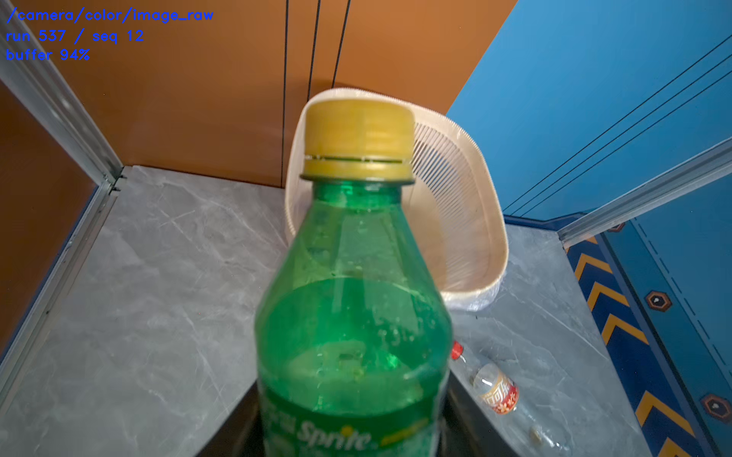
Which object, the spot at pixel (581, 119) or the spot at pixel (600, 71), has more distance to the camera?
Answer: The spot at pixel (581, 119).
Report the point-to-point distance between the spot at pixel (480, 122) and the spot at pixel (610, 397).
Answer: Approximately 63.9 centimetres.
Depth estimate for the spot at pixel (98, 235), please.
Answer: Approximately 44.9 centimetres.
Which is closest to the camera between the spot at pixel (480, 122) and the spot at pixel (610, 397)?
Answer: The spot at pixel (480, 122).
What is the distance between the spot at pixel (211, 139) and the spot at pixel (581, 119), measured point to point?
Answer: Approximately 68.8 centimetres.
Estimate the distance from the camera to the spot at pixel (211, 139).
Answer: Approximately 48.9 centimetres.
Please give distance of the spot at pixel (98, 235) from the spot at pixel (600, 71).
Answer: Approximately 86.5 centimetres.
